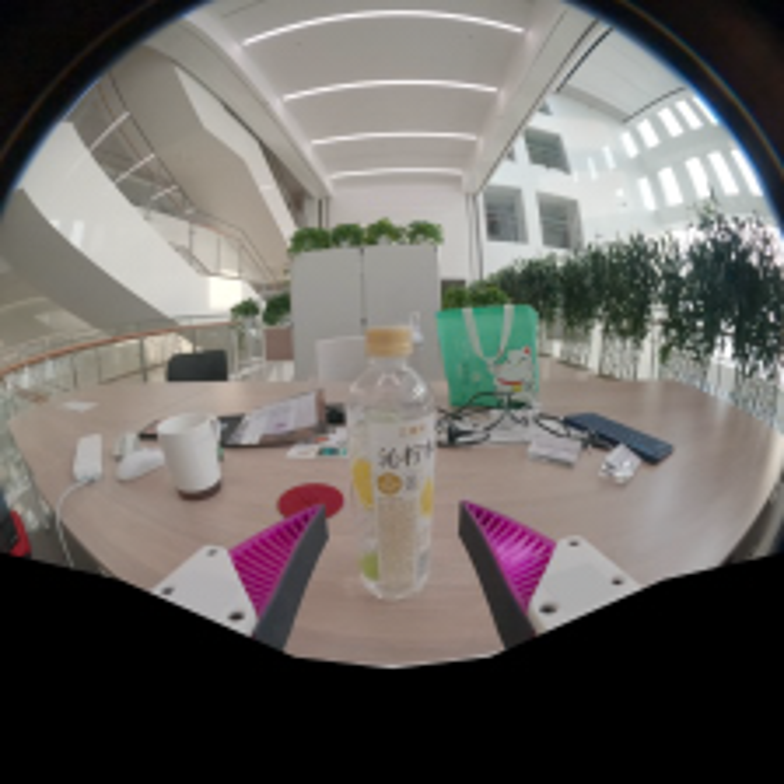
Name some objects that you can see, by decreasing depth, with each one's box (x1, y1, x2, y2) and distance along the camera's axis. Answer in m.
1. green potted plant: [262, 290, 290, 326]; 3.346 m
2. green potted plant: [231, 298, 259, 350]; 3.333 m
3. green potted plant: [441, 280, 511, 308]; 3.070 m
4. white cabinet: [290, 245, 444, 382]; 3.042 m
5. green potted plant: [332, 224, 364, 248]; 3.040 m
6. green potted plant: [406, 220, 444, 245]; 3.017 m
7. green potted plant: [290, 228, 332, 256]; 3.015 m
8. green potted plant: [364, 217, 406, 245]; 3.008 m
9. green potted plant: [560, 248, 602, 368]; 2.978 m
10. black office chair: [168, 350, 228, 382]; 1.566 m
11. green tote bag: [438, 304, 539, 406]; 0.719 m
12. black cable: [438, 392, 528, 448]; 0.661 m
13. red round coaster: [276, 483, 343, 518]; 0.389 m
14. crumpled clear plastic wrapper: [598, 444, 640, 483]; 0.371 m
15. white mug: [158, 413, 220, 500]; 0.331 m
16. clear plastic bottle: [346, 326, 438, 598]; 0.182 m

